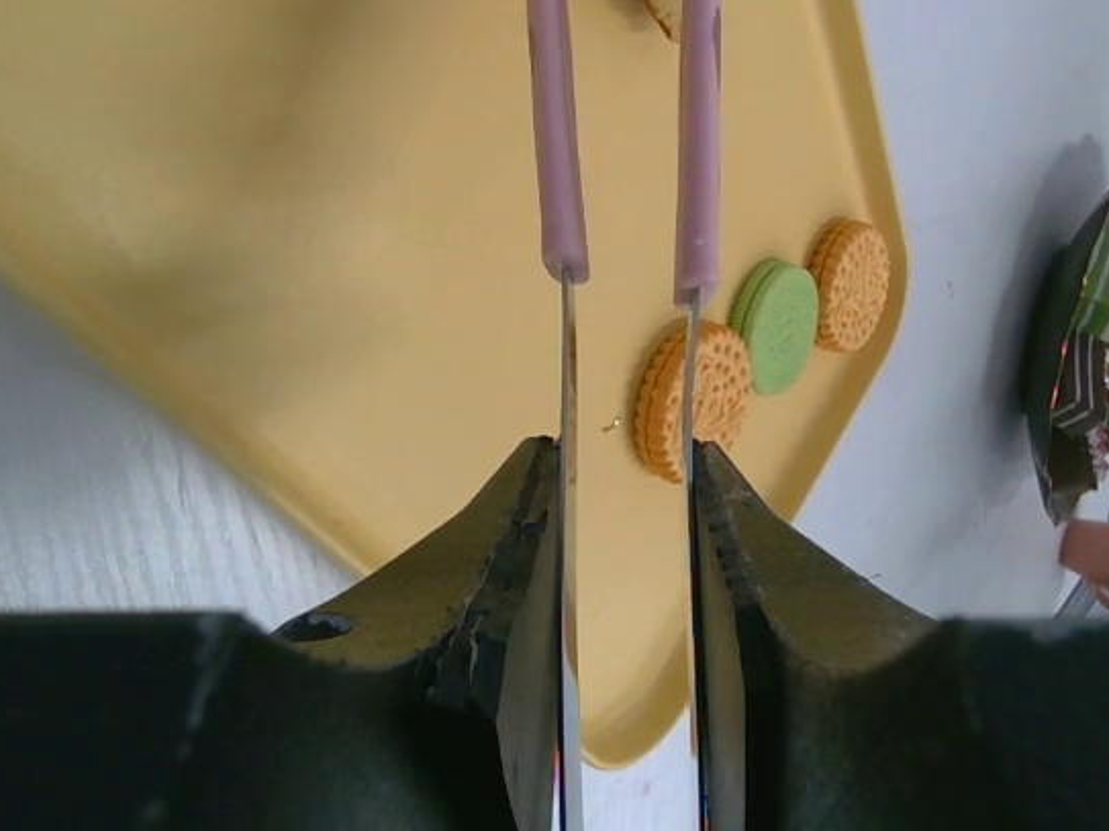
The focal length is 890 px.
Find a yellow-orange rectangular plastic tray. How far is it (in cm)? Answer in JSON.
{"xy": [160, 58], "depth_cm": 13.9}
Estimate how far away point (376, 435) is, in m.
0.187
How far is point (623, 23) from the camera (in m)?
0.217
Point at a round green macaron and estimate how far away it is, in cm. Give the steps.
Position in the image: (775, 317)
Opposite edges: (774, 260), (774, 393)
Apparent span = 393 - 260 = 133 px
Actual span: about 4.6 cm
Distance = focal length * actual span / apparent span = 890 * 4.6 / 133 = 30.8 cm
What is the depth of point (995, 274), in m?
0.490
